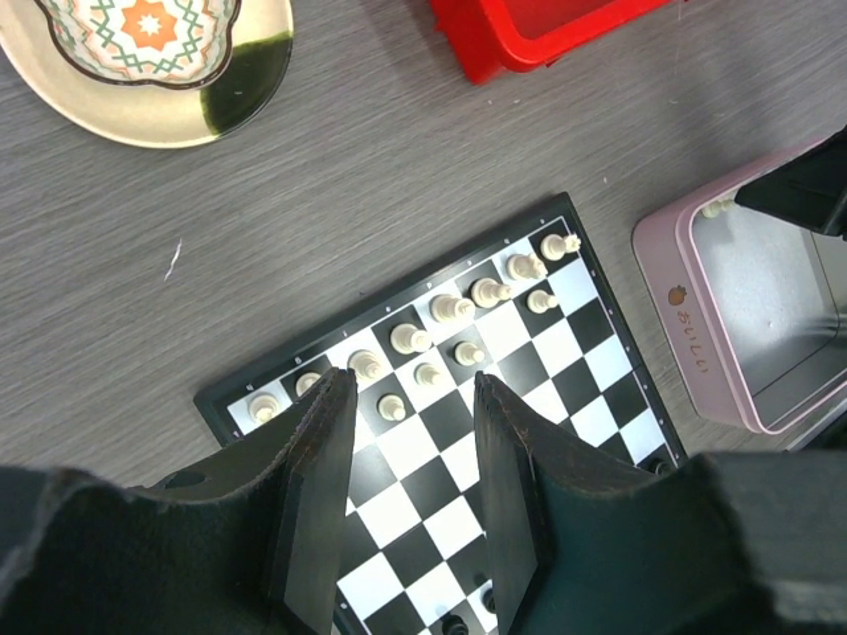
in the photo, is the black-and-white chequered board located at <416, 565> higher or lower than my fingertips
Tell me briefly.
The black-and-white chequered board located at <416, 565> is lower in the photo.
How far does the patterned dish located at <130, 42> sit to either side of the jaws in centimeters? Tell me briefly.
15.7 centimeters left, approximately.
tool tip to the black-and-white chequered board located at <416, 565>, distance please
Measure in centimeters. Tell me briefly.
23.3 centimeters away.
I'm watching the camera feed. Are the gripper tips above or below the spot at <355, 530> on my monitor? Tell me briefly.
The gripper tips appear above the spot at <355, 530> in the image.
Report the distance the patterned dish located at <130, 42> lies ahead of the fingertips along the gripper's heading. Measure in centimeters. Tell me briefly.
About 21.9 centimeters, forward only.
